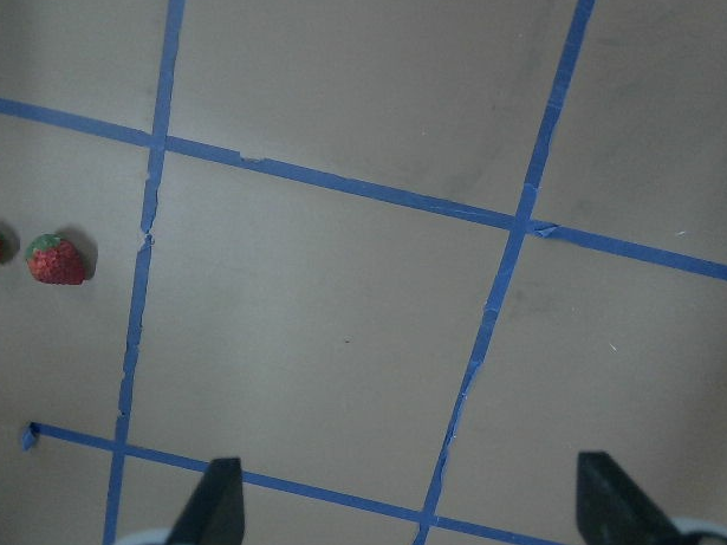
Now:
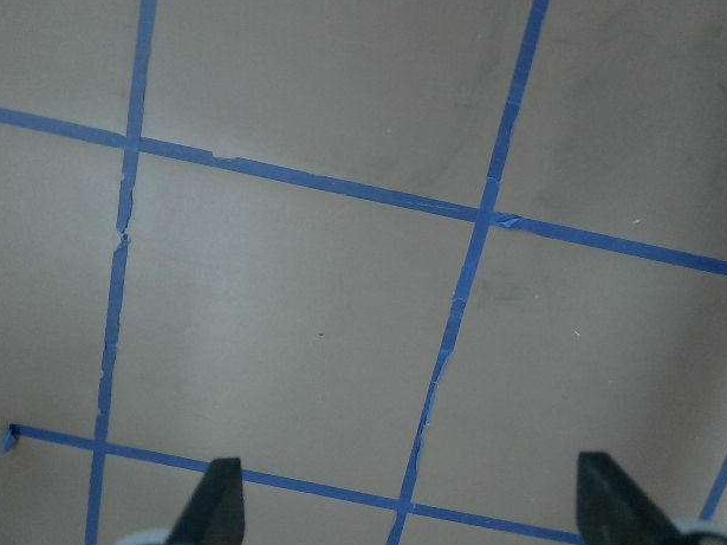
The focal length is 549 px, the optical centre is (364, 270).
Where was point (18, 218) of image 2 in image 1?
[41, 215]
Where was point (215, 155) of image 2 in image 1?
[243, 155]
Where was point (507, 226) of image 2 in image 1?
[544, 235]
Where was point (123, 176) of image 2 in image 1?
[148, 175]
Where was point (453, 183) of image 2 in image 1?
[488, 189]
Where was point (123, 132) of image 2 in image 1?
[149, 131]
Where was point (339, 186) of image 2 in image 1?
[370, 189]
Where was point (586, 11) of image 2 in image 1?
[636, 11]
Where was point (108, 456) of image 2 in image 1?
[127, 458]
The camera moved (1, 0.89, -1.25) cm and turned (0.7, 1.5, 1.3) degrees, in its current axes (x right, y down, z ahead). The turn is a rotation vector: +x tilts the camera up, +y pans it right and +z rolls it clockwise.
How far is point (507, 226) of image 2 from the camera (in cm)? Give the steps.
Same point in image 1: (544, 235)
Lens distortion: small
With the camera's turn undone = (544, 235) rotated by (-0.7, -1.5, -1.3) degrees = (527, 238)
Disparity in x = 527 - 507 = 20 px
Pixels from centre = 527 - 364 = 163 px
Depth = (focal length * move right - pixels from centre * move ahead) / disparity = (549 * 1 - 163 * (-1.25)) / 20 = (549 - (-203.75)) / 20 = 752.75 / 20 = 37.6 cm
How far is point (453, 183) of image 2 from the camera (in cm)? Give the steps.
Same point in image 1: (488, 189)
Lens distortion: small
With the camera's turn undone = (488, 189) rotated by (-0.7, -1.5, -1.3) degrees = (471, 194)
Disparity in x = 471 - 453 = 18 px
Pixels from centre = 471 - 364 = 107 px
Depth = (focal length * move right - pixels from centre * move ahead) / disparity = (549 * 1 - 107 * (-1.25)) / 18 = (549 - (-133.75)) / 18 = 682.75 / 18 = 37.9 cm
